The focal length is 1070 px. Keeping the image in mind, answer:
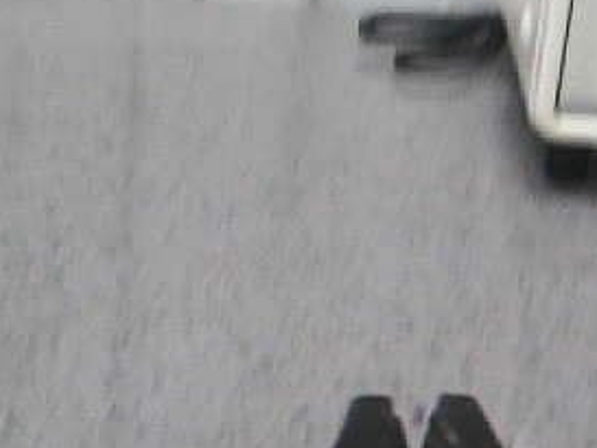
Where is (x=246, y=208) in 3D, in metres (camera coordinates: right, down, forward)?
(-0.019, -0.006, 0.393)

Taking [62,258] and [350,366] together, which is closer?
[350,366]

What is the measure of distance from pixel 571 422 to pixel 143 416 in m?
0.110

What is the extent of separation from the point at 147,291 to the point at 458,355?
0.320 ft

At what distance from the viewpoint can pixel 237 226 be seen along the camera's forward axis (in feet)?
1.248

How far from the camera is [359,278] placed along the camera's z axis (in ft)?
1.143

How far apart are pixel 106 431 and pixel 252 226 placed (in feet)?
0.398

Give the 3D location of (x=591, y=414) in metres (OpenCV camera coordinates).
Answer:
(0.078, 0.051, 0.283)

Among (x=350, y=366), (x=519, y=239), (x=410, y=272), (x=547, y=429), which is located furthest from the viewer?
(x=519, y=239)

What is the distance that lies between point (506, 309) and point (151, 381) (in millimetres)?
110

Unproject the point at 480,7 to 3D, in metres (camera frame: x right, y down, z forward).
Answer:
(0.111, -0.133, 0.650)

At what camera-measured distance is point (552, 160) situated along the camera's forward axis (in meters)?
0.415

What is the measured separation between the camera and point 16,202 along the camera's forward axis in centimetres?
39.2

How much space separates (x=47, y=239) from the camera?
367 mm

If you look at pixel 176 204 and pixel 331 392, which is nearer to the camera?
pixel 331 392

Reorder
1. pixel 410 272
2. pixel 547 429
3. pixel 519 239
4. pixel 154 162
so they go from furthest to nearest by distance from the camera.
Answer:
pixel 154 162
pixel 519 239
pixel 410 272
pixel 547 429

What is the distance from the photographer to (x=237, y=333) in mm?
317

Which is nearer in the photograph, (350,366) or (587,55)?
(350,366)

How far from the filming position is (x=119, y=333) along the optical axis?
315mm

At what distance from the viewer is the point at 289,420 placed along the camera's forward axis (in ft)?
0.918

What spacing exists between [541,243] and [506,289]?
0.039m

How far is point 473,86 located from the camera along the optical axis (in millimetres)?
534

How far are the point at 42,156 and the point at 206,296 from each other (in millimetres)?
127
